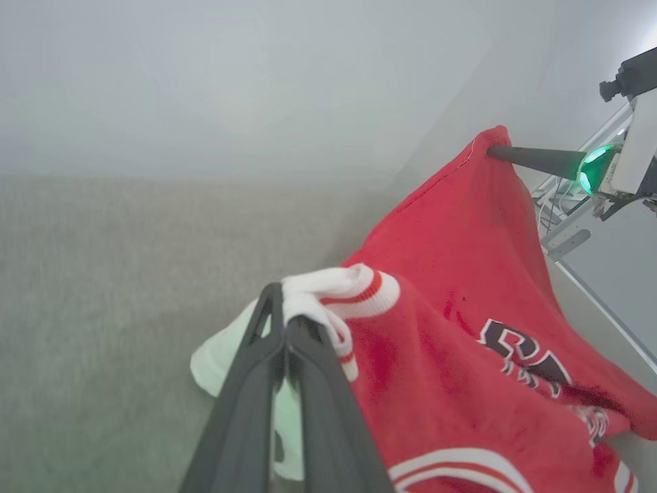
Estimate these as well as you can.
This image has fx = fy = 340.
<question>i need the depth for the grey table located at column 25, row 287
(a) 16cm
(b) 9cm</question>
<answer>a</answer>
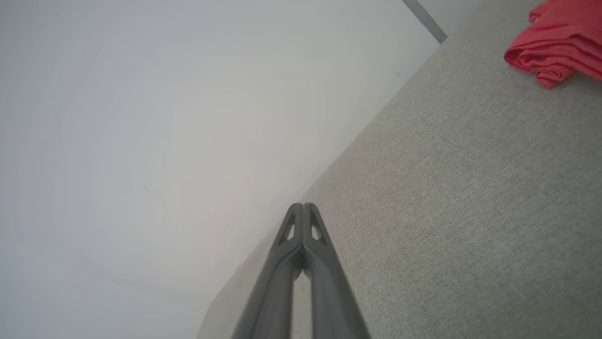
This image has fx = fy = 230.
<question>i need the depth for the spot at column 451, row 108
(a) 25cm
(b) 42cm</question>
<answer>a</answer>
